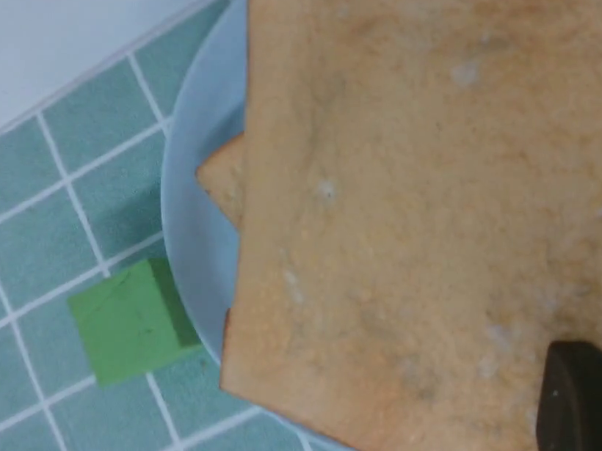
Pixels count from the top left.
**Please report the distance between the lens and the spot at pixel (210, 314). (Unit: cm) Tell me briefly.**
The depth of the spot at pixel (210, 314) is 22.8 centimetres.

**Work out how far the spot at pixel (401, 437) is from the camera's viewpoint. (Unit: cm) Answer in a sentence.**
The camera sees the spot at pixel (401, 437) at a depth of 14.1 centimetres.

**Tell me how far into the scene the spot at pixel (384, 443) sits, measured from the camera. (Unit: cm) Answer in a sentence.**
Measured from the camera, the spot at pixel (384, 443) is 14.3 centimetres away.

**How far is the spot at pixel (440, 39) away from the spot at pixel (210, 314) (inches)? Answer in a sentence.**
The Euclidean distance from the spot at pixel (440, 39) to the spot at pixel (210, 314) measures 5.2 inches.

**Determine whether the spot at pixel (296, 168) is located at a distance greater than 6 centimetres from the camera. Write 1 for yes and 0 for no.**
1

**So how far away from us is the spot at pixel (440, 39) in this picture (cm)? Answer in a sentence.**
From the lens, the spot at pixel (440, 39) is about 13.0 centimetres away.

